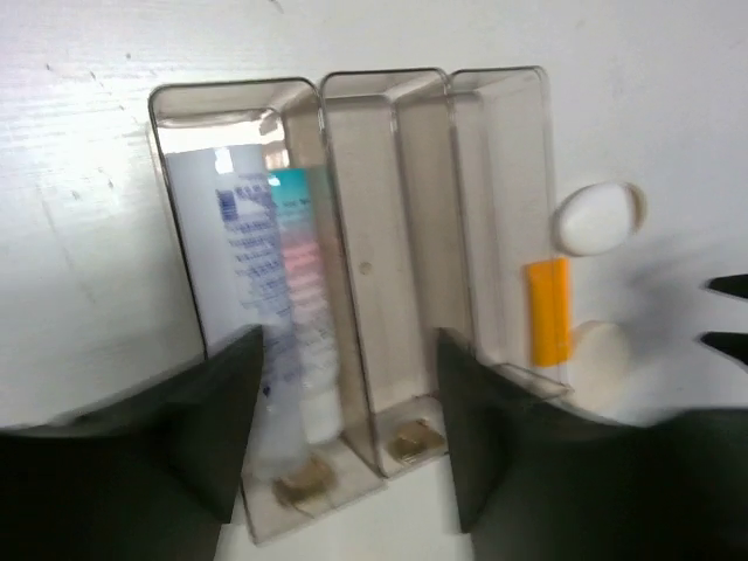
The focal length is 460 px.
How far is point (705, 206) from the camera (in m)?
0.50
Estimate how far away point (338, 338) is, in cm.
26.6
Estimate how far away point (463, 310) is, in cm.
29.2
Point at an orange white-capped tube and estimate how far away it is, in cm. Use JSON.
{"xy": [549, 289], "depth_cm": 38.7}
